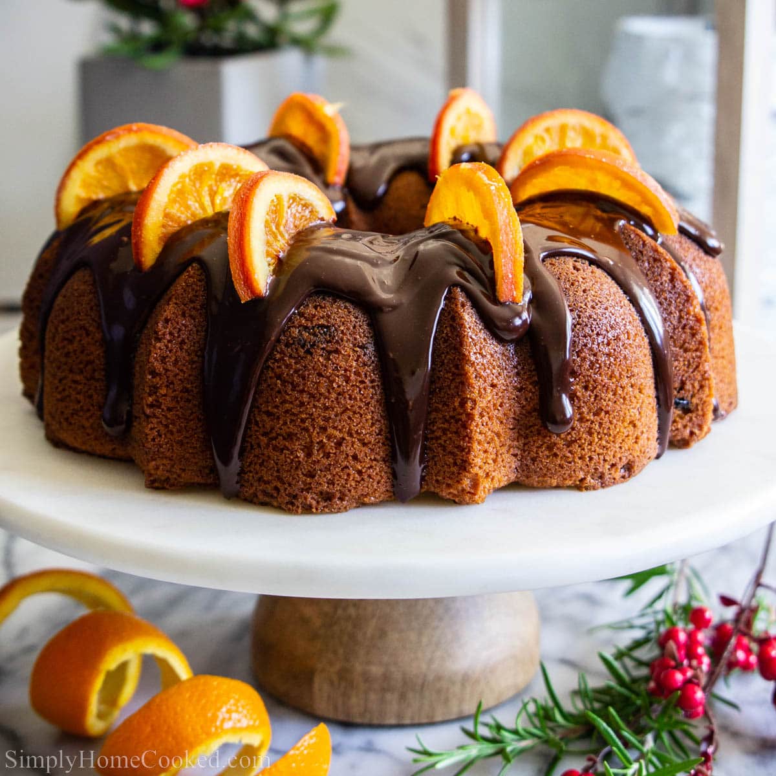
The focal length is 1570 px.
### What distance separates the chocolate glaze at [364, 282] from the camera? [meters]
0.511 m

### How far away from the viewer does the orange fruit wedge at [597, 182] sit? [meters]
0.556 m

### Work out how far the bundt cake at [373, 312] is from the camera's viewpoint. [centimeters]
51.0 cm

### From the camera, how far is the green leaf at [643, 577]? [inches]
24.0 in

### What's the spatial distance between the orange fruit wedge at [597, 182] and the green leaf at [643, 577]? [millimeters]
158 mm

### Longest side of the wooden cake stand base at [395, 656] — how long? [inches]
4.1 in

